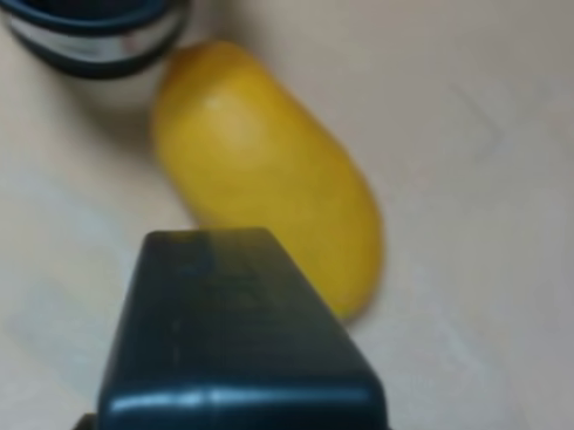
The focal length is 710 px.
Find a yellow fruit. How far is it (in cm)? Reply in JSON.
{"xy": [250, 158], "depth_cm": 25.2}
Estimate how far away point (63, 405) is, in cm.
31.6
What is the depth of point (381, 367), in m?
0.333
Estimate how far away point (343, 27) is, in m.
0.313
